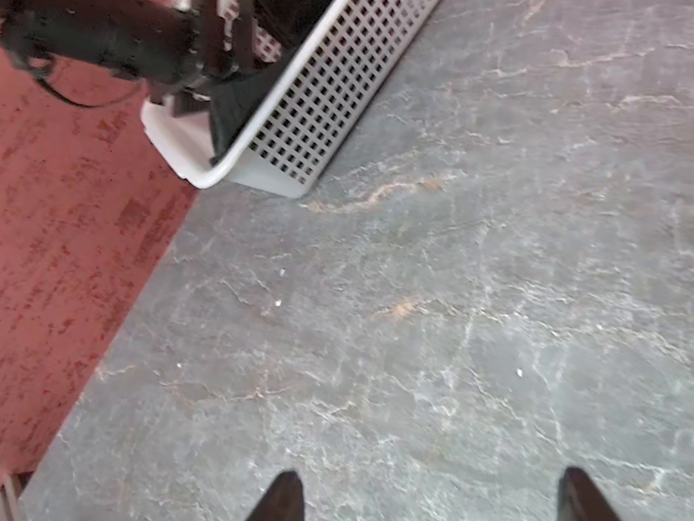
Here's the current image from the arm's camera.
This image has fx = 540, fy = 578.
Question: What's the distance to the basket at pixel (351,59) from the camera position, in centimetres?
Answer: 48.2 cm

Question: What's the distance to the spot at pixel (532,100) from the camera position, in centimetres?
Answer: 39.4 cm

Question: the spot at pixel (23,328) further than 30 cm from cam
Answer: yes

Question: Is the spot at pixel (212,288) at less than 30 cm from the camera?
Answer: no

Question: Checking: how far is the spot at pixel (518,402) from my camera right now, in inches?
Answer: 12.6 in

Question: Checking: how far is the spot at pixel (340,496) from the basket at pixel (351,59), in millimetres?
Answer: 330 mm

